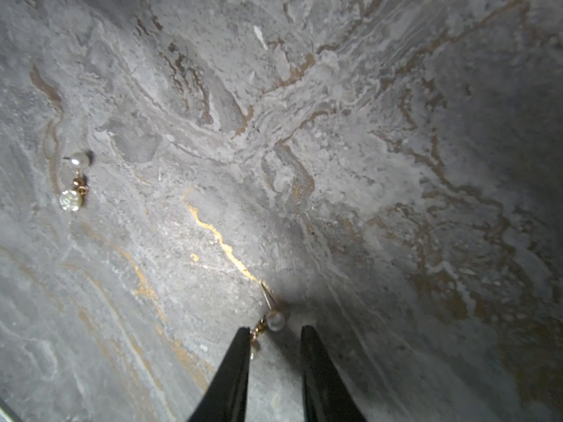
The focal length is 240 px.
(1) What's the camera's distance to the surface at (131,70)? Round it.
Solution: 5 inches
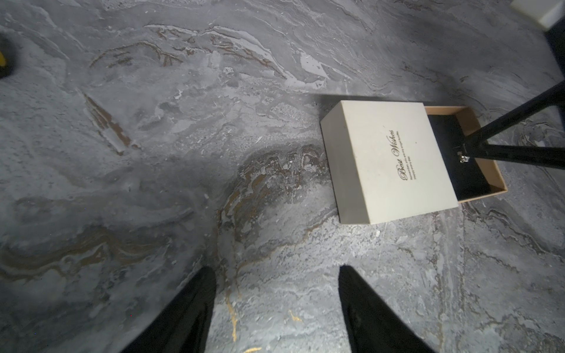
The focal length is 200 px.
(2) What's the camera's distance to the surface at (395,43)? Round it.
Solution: 10 inches
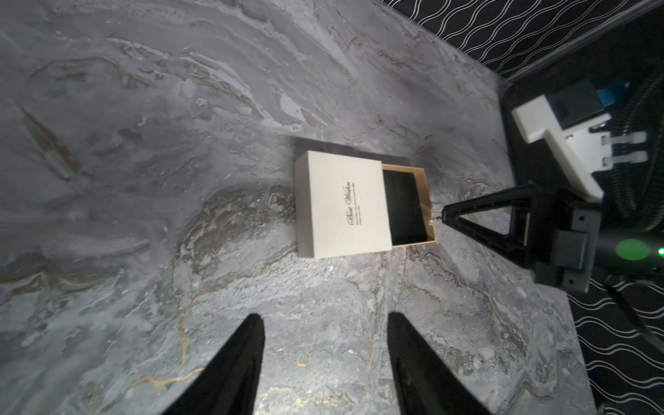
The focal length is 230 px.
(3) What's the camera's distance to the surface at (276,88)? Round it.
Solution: 10 inches
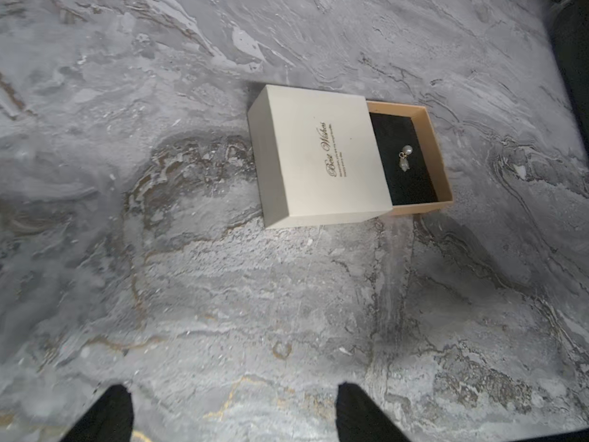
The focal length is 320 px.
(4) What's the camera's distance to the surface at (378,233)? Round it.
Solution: 12 inches
